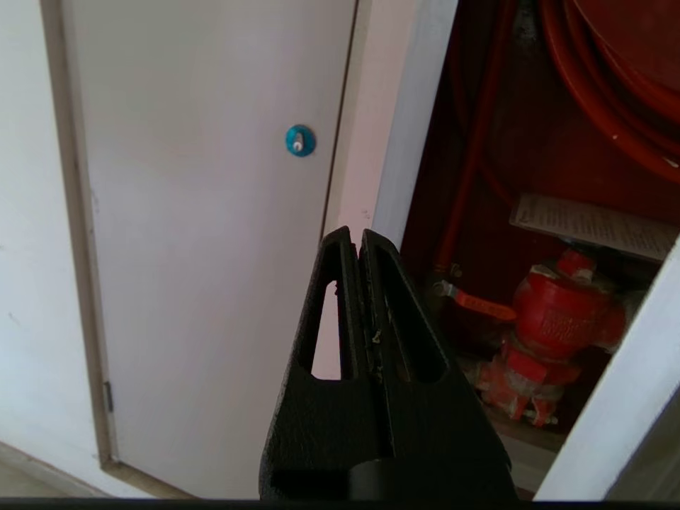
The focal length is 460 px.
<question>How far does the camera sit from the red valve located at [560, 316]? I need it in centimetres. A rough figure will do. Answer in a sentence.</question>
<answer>The red valve located at [560, 316] has a depth from the camera of 55 centimeters.</answer>
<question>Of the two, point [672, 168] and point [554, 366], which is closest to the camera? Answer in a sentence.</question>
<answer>The nearer to the camera, of point [672, 168] and point [554, 366], is point [672, 168].</answer>
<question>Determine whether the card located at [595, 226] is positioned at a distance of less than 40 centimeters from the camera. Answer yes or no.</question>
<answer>No.</answer>
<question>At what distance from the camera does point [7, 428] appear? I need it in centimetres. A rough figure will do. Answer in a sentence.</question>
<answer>From where the picture was taken, point [7, 428] is about 136 centimeters away.</answer>
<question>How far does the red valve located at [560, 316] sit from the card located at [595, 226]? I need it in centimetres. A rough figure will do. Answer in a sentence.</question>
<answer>The actual distance between the card located at [595, 226] and the red valve located at [560, 316] is close to 11 centimeters.</answer>
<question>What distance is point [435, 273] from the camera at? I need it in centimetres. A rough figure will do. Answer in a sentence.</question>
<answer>Seen from the camera, point [435, 273] lies at a depth of 62 centimeters.</answer>
